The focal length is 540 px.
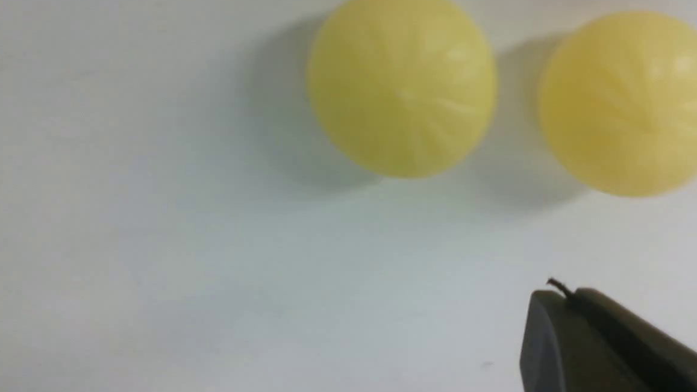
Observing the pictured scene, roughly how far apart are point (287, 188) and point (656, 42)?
0.406ft

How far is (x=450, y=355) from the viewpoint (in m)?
0.214

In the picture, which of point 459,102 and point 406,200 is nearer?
point 459,102

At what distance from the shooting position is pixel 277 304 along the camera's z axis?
0.204 m

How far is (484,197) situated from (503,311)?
0.153 feet

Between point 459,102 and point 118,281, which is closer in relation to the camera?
point 459,102

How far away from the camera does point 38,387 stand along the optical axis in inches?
8.11

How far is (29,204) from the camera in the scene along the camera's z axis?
190 millimetres

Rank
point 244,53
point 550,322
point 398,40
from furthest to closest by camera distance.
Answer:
point 244,53, point 398,40, point 550,322

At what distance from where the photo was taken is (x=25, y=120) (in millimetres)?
184

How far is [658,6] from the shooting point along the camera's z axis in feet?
0.627

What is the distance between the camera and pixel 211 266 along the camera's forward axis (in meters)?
0.199

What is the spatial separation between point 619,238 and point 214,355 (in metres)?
0.160

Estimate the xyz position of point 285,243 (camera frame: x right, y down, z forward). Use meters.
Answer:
(-0.023, 0.017, 0.199)

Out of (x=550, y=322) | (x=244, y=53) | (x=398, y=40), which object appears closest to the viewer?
(x=550, y=322)

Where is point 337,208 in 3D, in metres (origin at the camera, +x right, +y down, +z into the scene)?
(-0.004, 0.005, 0.198)

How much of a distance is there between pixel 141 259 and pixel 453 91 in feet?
0.408

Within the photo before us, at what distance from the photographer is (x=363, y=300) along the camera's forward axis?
0.206 m

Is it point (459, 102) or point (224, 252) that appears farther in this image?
point (224, 252)

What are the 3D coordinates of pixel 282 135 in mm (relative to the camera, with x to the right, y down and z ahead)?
(-23, -21, 190)

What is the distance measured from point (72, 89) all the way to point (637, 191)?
7.22 inches

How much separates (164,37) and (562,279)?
0.554ft

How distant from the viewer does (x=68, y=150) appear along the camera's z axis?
187mm
